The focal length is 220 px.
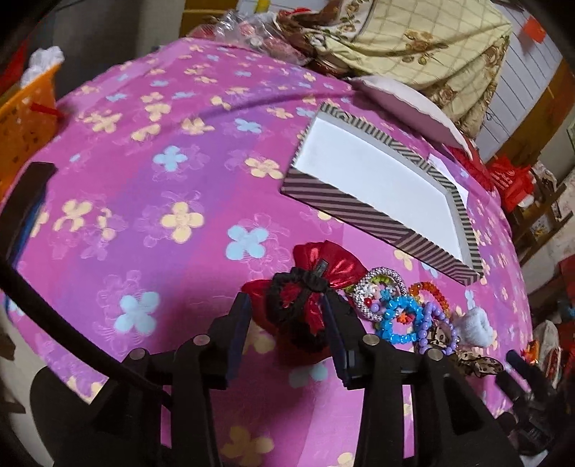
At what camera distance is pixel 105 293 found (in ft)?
0.41

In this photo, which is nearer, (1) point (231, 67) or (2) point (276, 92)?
(2) point (276, 92)

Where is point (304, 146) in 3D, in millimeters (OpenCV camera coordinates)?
(23, -132, 289)

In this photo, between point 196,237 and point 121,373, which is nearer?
point 121,373

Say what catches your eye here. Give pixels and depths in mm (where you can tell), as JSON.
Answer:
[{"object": "black scrunchie", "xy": [288, 300], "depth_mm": 154}, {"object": "blue bead bracelet", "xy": [399, 320]}, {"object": "purple bead bracelet", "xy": [437, 329]}, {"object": "red satin bow", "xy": [325, 264], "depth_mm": 175}]

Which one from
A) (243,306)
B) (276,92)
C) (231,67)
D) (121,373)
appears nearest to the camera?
(121,373)

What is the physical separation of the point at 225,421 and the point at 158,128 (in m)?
0.31

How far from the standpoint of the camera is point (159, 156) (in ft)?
0.68

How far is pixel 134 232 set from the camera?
0.521ft

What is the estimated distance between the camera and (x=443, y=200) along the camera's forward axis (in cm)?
37.4

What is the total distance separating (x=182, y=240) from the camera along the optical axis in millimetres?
171

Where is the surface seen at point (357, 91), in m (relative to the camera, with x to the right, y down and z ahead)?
(0.215, -0.460, 0.542)

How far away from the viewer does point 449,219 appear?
13.64 inches

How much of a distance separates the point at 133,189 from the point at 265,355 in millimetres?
195

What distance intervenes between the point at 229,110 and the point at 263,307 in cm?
28.3

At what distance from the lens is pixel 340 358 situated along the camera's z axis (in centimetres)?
7.4

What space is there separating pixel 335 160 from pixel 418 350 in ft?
0.87

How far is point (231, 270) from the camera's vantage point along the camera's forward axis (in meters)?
0.17
